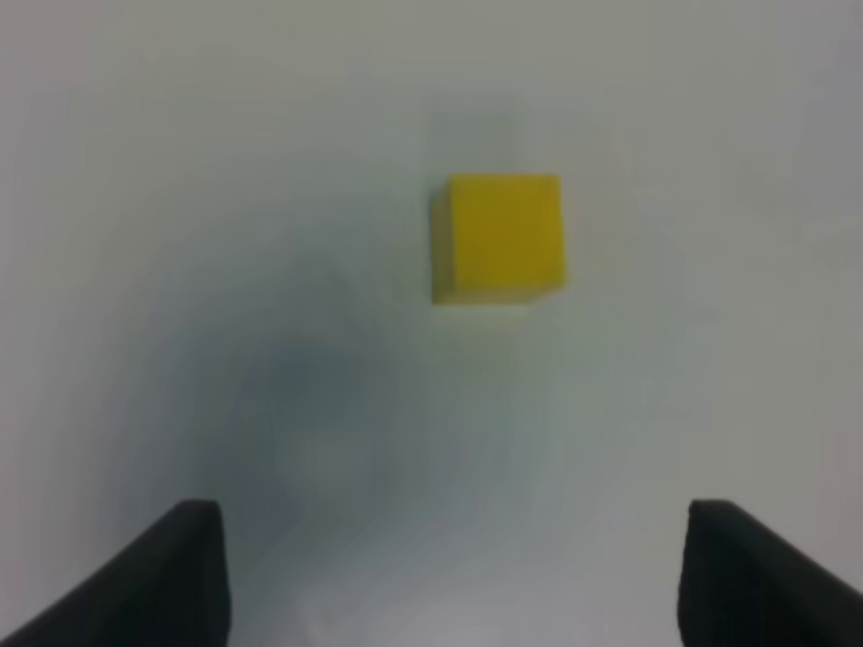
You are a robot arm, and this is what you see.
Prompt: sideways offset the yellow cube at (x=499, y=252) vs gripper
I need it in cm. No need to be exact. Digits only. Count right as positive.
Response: 2

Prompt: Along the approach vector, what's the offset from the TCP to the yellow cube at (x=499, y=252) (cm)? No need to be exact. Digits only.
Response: 16

